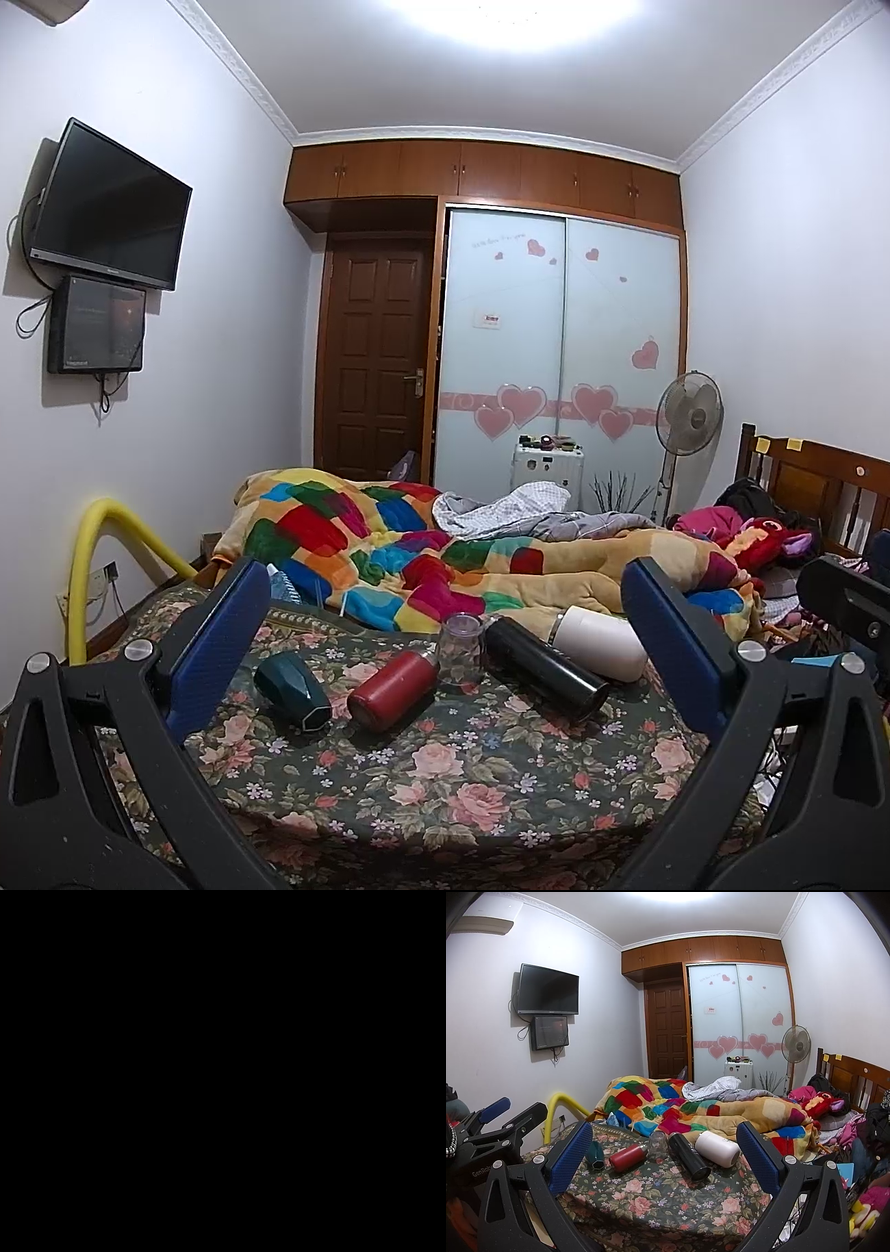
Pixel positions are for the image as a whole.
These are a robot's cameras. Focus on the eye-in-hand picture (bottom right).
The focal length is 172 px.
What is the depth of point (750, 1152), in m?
0.09
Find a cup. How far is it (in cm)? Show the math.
Position in the image: (658, 1143)
Endpoints: (648, 1147), (668, 1147)
Apparent size = 668 - 648 = 20 px
Real size ≈ 6.5 cm
Depth = focal length · real size / apparent size = 172 · 6.5 / 20 = 55.9 cm
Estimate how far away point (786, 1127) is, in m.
0.68
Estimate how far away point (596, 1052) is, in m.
2.04
